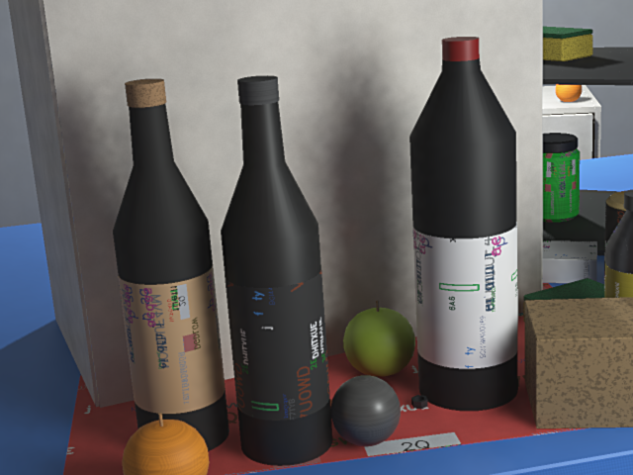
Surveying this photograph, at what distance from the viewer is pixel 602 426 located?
0.839 metres

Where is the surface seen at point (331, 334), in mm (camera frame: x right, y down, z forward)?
(15, 95, 1008)

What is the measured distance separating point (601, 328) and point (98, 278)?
431mm

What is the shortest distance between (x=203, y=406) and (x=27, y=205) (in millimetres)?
3420

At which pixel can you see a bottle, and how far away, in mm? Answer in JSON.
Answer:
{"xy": [167, 280], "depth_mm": 794}

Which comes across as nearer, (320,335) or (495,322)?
(320,335)

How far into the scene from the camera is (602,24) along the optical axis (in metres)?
3.596

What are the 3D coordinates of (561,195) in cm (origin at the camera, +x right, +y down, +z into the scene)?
(32.1, -5.5, 135.0)

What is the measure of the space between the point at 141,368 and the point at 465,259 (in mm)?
276

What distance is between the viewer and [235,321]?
2.608ft

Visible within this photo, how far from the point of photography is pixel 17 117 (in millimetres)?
3971

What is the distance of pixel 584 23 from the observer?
360.3 cm

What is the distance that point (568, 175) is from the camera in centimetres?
134.5

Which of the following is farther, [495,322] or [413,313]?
[413,313]

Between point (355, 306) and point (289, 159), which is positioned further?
point (355, 306)

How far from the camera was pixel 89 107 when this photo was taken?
86.5cm

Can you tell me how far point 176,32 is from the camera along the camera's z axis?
87.6 cm

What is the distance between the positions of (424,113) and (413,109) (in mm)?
139
